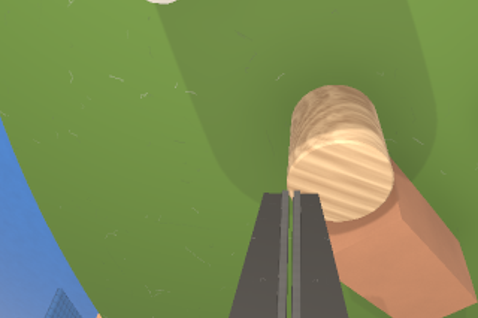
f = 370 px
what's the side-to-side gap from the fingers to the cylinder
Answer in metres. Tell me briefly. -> Just about 0.018 meters right.
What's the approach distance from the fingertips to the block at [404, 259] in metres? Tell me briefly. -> Roughly 0.048 meters.
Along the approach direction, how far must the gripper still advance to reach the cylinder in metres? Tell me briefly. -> 0.051 meters forward.
